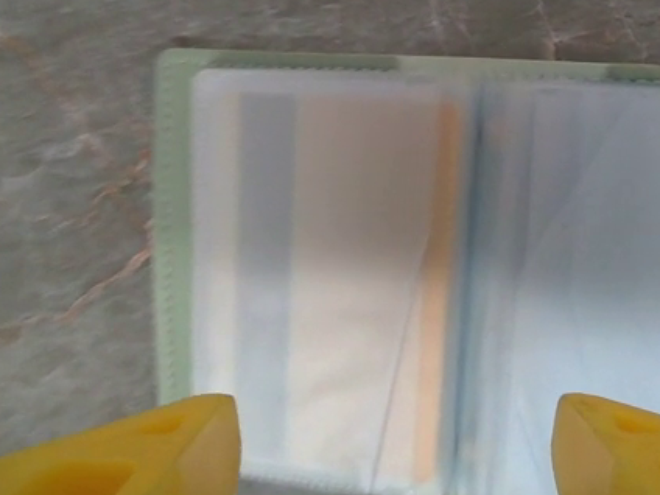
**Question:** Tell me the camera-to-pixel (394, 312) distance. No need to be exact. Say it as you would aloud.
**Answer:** one hundred thirty-seven millimetres

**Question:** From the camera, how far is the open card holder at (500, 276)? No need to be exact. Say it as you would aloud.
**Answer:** one hundred twenty-eight millimetres

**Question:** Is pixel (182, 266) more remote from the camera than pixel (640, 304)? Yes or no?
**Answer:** yes

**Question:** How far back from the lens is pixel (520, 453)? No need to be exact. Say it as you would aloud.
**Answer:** one hundred thirty-four millimetres

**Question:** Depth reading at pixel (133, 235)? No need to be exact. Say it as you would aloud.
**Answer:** one hundred sixty-two millimetres

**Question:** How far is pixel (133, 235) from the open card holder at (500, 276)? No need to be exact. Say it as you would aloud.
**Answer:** ninety-four millimetres

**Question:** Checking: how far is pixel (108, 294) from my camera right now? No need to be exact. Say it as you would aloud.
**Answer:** one hundred sixty-nine millimetres

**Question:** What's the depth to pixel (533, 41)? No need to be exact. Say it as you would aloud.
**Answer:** one hundred twenty-one millimetres

